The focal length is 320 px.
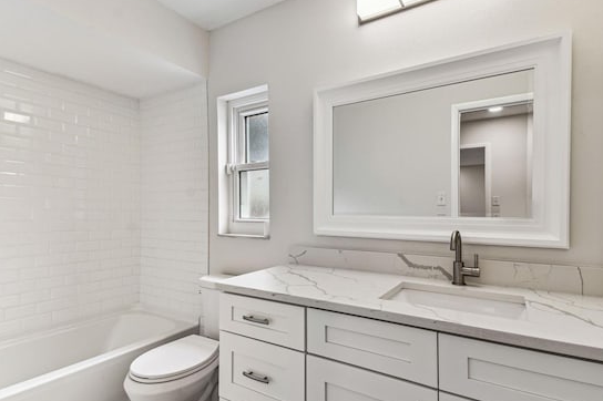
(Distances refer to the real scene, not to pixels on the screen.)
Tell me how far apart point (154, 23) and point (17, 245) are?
5.21ft

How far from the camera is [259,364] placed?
1.24m

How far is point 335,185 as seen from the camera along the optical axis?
1718 mm

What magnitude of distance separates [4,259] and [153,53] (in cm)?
152

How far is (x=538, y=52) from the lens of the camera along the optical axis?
121cm

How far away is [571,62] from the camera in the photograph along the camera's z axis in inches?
45.2

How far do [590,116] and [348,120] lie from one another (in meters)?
0.99

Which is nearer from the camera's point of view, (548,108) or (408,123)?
(548,108)

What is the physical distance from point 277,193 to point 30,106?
1.67 meters

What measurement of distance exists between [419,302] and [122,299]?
2.32m

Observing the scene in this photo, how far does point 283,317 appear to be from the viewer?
3.91 feet

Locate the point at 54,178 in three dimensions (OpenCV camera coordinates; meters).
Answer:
(-1.64, -0.14, 2.22)

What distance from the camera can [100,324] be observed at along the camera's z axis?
7.72ft

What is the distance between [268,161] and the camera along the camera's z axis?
203cm

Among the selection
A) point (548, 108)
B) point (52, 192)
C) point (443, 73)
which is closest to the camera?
point (548, 108)

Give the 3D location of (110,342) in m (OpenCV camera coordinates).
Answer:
(-1.40, 1.05, 2.38)

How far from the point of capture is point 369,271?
1.55 metres

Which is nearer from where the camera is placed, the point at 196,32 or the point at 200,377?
the point at 200,377

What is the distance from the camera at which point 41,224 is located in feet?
7.05

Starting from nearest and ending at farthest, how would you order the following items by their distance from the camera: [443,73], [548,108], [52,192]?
1. [548,108]
2. [443,73]
3. [52,192]

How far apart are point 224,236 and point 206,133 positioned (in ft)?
2.49

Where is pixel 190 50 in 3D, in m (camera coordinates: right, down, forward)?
(-0.73, -0.99, 2.18)

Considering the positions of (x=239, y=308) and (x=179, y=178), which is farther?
(x=179, y=178)
